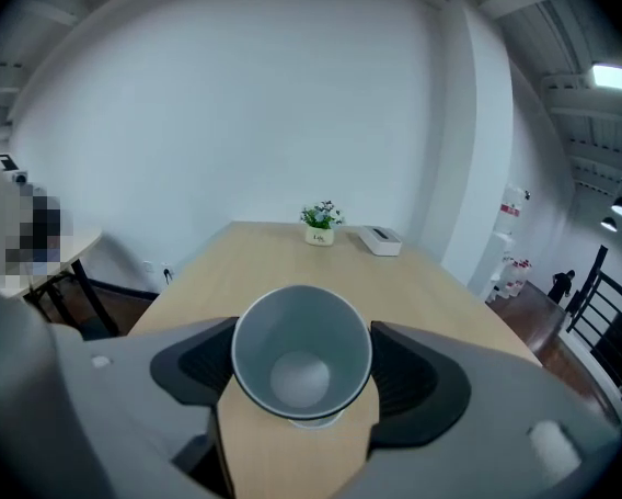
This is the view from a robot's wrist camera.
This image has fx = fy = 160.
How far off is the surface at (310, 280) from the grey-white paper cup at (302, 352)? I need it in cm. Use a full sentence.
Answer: The estimated distance from the surface at (310, 280) to the grey-white paper cup at (302, 352) is 39.1 cm.
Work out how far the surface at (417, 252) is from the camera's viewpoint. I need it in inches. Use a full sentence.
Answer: From where the picture was taken, the surface at (417, 252) is about 29.5 in away.
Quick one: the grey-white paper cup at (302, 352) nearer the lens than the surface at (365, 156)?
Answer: Yes
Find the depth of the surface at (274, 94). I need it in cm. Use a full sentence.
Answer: Along the camera's viewing axis, the surface at (274, 94) is 60.4 cm out.
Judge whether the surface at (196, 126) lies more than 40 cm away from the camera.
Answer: Yes
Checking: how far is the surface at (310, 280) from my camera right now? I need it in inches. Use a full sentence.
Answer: The distance from the camera to the surface at (310, 280) is 19.5 in.
